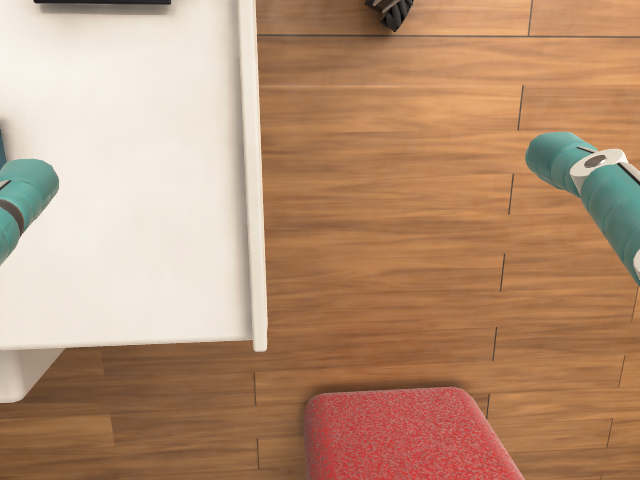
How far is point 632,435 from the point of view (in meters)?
1.831

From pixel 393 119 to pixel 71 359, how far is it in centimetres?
125.4

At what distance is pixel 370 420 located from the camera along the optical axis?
1.480m

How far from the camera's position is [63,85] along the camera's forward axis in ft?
2.052

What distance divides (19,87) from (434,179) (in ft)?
3.725

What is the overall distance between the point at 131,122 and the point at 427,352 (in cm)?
130.2

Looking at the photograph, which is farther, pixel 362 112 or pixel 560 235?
pixel 560 235

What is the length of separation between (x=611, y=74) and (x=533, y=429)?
48.45 inches

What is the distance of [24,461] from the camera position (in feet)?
5.433

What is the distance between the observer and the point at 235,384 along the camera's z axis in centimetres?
163.7

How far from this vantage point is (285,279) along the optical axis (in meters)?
1.545

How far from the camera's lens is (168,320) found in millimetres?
728

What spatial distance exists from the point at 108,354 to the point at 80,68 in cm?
117.5

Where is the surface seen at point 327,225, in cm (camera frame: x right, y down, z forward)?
(2.3, -4.5, 150.6)

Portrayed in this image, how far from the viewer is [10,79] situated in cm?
61.9

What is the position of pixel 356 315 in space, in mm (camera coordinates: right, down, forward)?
(119, 247, 1600)

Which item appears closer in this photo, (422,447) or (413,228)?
(422,447)

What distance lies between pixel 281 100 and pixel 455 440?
108.6 cm

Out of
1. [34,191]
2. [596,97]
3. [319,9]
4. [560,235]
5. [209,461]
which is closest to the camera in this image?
[34,191]

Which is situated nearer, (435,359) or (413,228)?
(413,228)

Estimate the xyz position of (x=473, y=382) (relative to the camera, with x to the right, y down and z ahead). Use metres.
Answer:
(0.536, 0.497, 1.709)

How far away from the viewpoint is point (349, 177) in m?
1.469

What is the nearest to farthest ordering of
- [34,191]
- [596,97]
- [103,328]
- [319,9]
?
[34,191] → [103,328] → [319,9] → [596,97]
